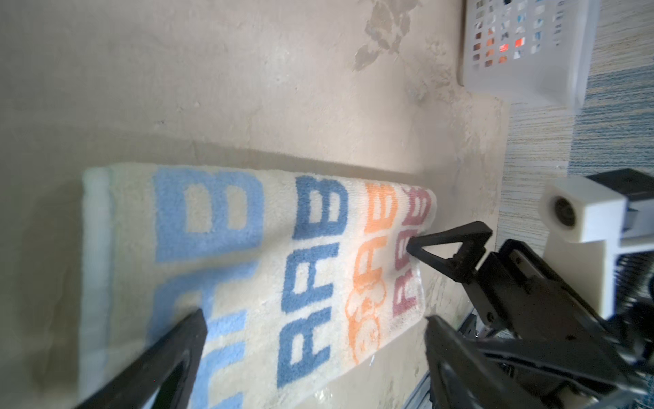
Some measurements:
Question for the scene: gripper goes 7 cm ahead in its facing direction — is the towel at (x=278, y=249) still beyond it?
no
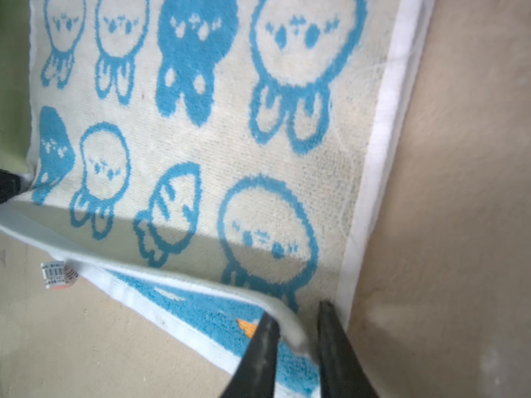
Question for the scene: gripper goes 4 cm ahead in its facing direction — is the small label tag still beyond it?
yes
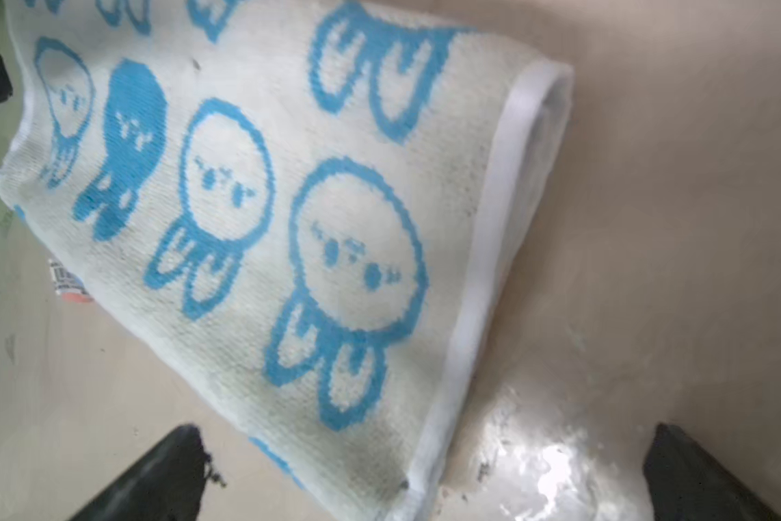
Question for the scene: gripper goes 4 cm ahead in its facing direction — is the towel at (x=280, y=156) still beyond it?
yes
